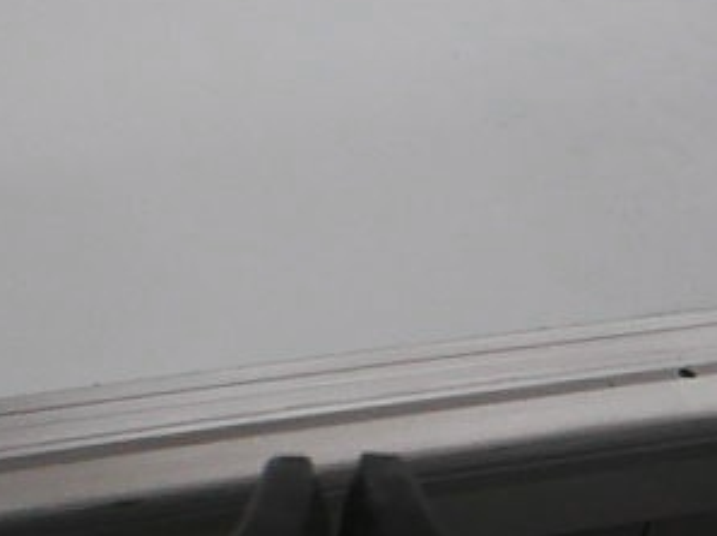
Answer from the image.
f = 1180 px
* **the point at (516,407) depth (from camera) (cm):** 19.7
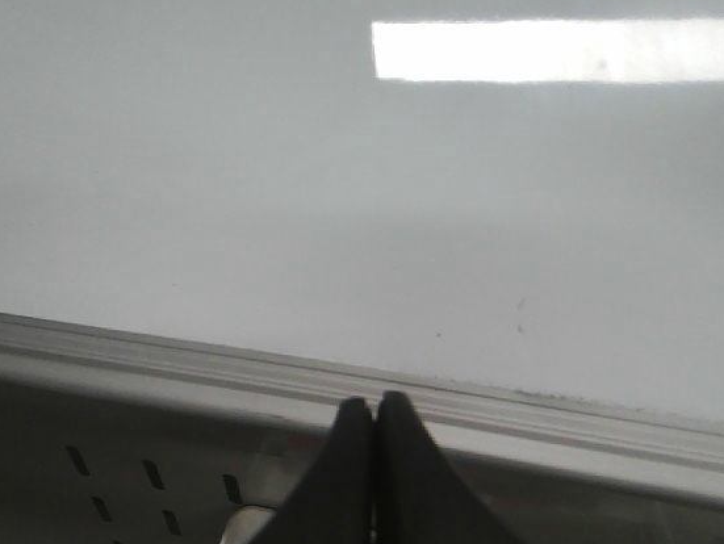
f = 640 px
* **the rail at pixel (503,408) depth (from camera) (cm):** 19.7
